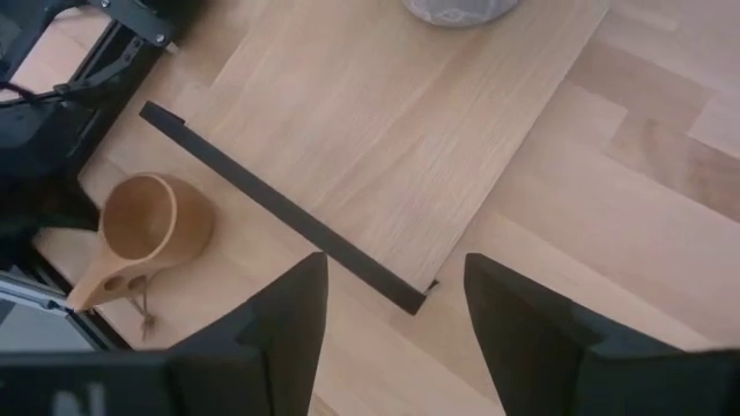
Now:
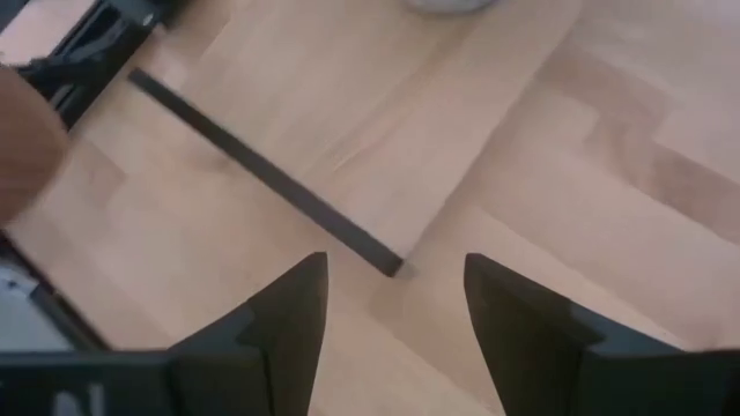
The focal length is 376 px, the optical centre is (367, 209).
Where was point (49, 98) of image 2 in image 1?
[71, 124]
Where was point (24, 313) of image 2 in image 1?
[63, 329]
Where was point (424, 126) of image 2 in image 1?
[441, 147]
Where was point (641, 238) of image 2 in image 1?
[678, 243]
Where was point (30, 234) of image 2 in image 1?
[63, 254]
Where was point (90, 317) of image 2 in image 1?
[123, 334]
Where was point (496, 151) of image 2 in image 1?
[518, 156]
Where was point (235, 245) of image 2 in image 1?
[256, 261]
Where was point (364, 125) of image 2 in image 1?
[378, 148]
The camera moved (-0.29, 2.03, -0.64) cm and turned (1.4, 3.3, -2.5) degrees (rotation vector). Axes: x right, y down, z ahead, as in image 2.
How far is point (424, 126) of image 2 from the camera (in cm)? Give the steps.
Match in image 1: (441, 147)
Lens distortion: small
Without the rotation = (441, 147) rotated by (-1.4, -3.3, 2.5) degrees = (421, 160)
Disparity in y = 160 - 126 = 34 px
Pixels from centre = 160 - 209 = -49 px
Depth = (focal length · move down - pixels from centre · move ahead) / disparity = (376 · 2.03 - (-49) · (-0.64)) / 34 = (763.28 - 31.36) / 34 = 731.92 / 34 = 21.5 cm
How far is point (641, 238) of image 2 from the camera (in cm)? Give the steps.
Match in image 1: (678, 243)
Lens distortion: small
Without the rotation = (678, 243) rotated by (-1.4, -3.3, 2.5) degrees = (642, 263)
Disparity in y = 263 - 238 = 25 px
Pixels from centre = 263 - 209 = 54 px
Depth = (focal length · move down - pixels from centre · move ahead) / disparity = (376 · 2.03 - 54 · (-0.64)) / 25 = (763.28 - (-34.56)) / 25 = 797.84 / 25 = 31.9 cm
